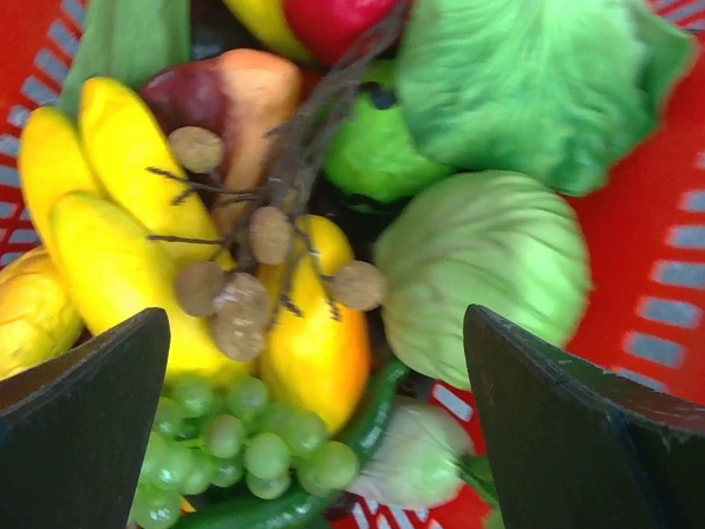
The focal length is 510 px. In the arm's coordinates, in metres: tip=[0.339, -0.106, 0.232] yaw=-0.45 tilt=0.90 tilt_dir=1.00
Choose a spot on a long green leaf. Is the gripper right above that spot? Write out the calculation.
Long green leaf: at (137, 33)
Going straight down, the gripper lands at: (291, 299)
Error right in the picture ≈ -0.071 m
Error up in the picture ≈ 0.128 m
Picture right, in the arm's axes = (cos(yaw), sin(yaw)) = (cos(-0.45), sin(-0.45)) = (0.900, -0.435)
Picture up, in the arm's axes = (-sin(yaw), cos(yaw)) = (0.435, 0.900)
Move = error right × picture right + error up × picture up = -0.071 × (0.900, -0.435) + 0.128 × (0.435, 0.900) = (-0.008, 0.146) m
Goal = tip + move = (0.339, -0.106) + (-0.008, 0.146) = (0.331, 0.040) m
Length of the move = √((-0.008)² + 0.146²) = 0.146 m
Lined up (within 0.02 m)? 0.146 ≥ 0.02, so no
